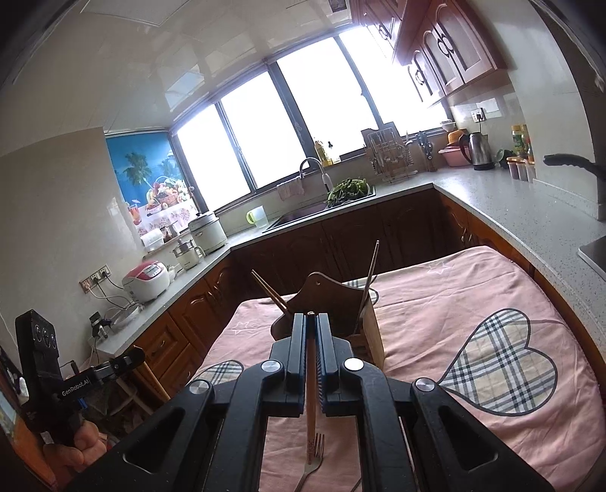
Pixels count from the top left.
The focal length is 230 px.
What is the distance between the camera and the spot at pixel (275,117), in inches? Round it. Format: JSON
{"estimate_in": 73}

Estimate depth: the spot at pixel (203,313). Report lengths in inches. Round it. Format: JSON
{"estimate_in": 50}

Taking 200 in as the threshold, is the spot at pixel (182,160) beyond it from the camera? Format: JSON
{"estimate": false}

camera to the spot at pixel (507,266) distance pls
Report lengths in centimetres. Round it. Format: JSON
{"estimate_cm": 38}

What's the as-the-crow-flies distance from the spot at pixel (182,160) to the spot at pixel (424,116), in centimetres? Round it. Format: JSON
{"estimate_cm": 247}

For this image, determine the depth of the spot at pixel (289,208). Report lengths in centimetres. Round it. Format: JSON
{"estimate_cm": 197}

